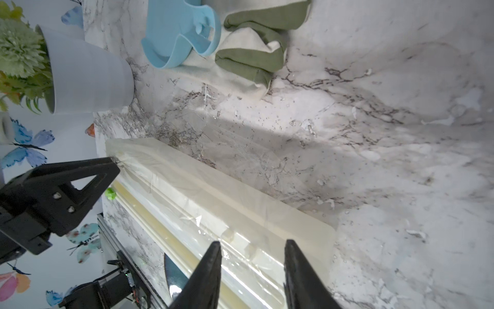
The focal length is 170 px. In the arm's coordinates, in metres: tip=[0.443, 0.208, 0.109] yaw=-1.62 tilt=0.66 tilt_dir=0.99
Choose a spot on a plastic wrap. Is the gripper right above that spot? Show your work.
Plastic wrap: at (206, 207)
Spot straight below the gripper: (304, 194)
Error right in the picture ≈ -0.066 m
Error up in the picture ≈ -0.004 m
Picture right, in the arm's axes = (cos(yaw), sin(yaw)) = (cos(-1.62), sin(-1.62)) = (-0.049, -0.999)
Picture up, in the arm's axes = (-sin(yaw), cos(yaw)) = (0.999, -0.049)
Move = error right × picture right + error up × picture up = -0.066 × (-0.049, -0.999) + (-0.004) × (0.999, -0.049) = (-0.001, 0.066) m
New position = tip + move = (0.443, 0.208) + (-0.001, 0.066) = (0.442, 0.274) m
Length of the move = √((-0.001)² + 0.066²) = 0.066 m
Lined up (within 0.02 m)? 0.066 ≥ 0.02, so no
